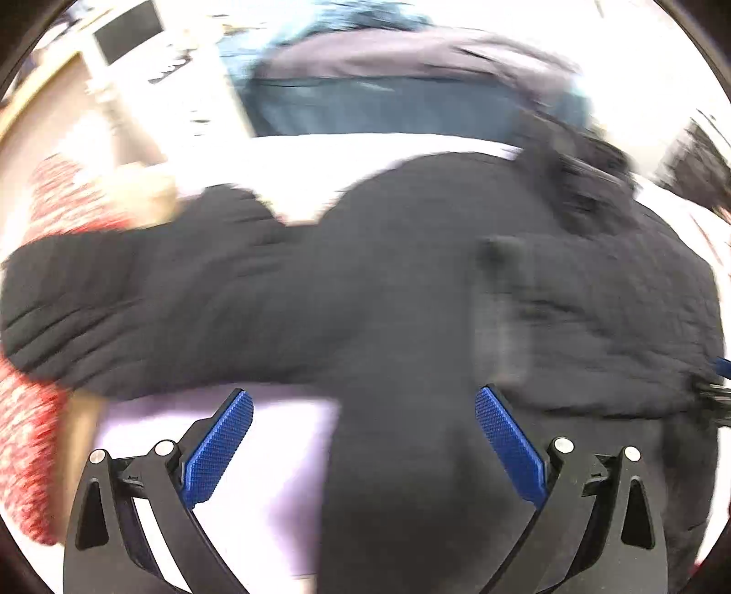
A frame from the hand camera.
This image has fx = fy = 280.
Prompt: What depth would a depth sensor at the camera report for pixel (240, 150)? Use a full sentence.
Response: The depth of pixel (240, 150) is 390 mm.

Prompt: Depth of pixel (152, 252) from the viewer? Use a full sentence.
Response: The camera sees pixel (152, 252) at a depth of 196 mm.

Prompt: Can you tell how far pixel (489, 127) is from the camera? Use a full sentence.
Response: Along the camera's viewing axis, pixel (489, 127) is 616 mm out.

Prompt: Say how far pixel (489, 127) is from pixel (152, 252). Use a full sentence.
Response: The Euclidean distance from pixel (489, 127) to pixel (152, 252) measures 821 mm.

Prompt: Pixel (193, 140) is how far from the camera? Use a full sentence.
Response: By my estimate, pixel (193, 140) is 798 mm from the camera.

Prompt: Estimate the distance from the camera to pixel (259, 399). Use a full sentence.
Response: The camera's distance to pixel (259, 399) comes out to 219 mm.

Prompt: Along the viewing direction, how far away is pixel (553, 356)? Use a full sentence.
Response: From where the picture was taken, pixel (553, 356) is about 186 mm away.

